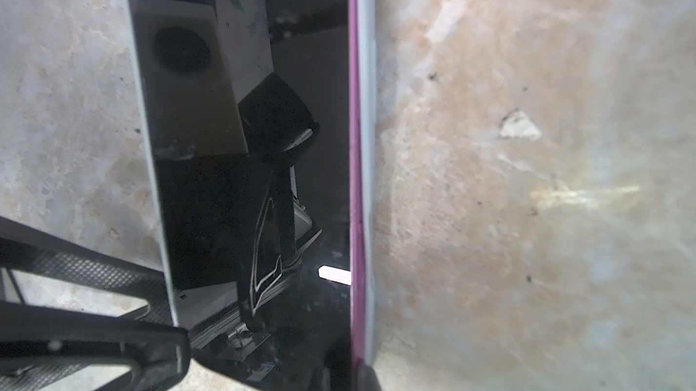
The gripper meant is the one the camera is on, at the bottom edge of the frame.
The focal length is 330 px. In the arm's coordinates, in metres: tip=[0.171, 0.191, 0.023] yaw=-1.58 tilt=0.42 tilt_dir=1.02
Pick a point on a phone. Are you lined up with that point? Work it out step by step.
Phone: pixel (251, 6)
Going straight down, the gripper lands at: (351, 359)
Gap right in the image ≈ -0.030 m
Gap up in the image ≈ 0.097 m
Image right, in the arm's axes = (cos(yaw), sin(yaw)) = (cos(-1.58), sin(-1.58)) = (-0.009, -1.000)
Image up, in the arm's axes = (-sin(yaw), cos(yaw)) = (1.000, -0.009)
Move = gap right * image right + gap up * image up = -0.030 * (-0.009, -1.000) + 0.097 * (1.000, -0.009) = (0.097, 0.029) m
Goal = tip + move = (0.171, 0.191) + (0.097, 0.029) = (0.268, 0.220) m
Distance to move = sqrt(0.097^2 + 0.029^2) = 0.101 m
Lined up (within 0.02 m)? 0.101 >= 0.02, so no
